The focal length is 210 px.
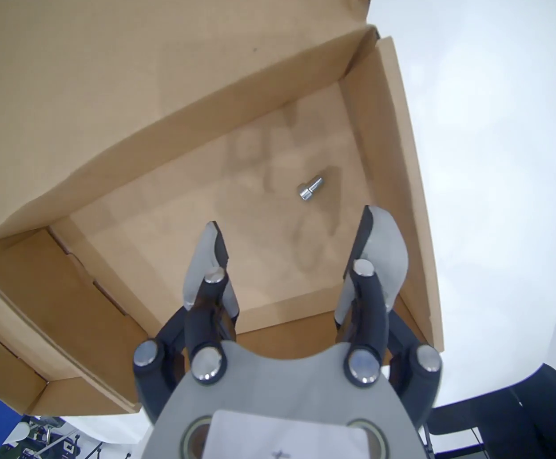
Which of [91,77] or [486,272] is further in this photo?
[486,272]

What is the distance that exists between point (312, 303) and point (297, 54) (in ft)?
0.692

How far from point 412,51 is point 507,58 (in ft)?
0.236

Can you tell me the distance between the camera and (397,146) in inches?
4.02

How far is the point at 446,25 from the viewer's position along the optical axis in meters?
0.121

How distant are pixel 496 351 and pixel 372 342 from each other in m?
0.349

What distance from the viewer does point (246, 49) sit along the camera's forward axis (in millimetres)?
84

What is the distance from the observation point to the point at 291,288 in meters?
0.220

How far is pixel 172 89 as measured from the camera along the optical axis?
0.300ft

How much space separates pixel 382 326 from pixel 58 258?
28.6 cm

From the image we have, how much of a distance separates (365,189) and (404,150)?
73mm

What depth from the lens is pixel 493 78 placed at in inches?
5.19

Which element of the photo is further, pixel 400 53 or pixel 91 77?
pixel 400 53

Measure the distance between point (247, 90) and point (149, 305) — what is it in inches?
9.77

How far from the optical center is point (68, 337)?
0.191m

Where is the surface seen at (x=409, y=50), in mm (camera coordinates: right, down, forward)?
(90, -121, 130)

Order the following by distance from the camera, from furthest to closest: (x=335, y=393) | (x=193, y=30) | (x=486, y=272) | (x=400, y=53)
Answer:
1. (x=486, y=272)
2. (x=400, y=53)
3. (x=193, y=30)
4. (x=335, y=393)

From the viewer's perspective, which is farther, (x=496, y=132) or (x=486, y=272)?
(x=486, y=272)

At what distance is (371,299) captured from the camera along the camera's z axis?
2.96 inches

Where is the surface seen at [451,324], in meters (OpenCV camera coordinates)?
(0.205, 0.112, 0.240)

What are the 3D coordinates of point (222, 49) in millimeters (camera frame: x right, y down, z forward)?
(-24, -78, 85)

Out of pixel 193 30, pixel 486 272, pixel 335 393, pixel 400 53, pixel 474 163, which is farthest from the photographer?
pixel 486 272

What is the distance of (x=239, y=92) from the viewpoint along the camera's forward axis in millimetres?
97
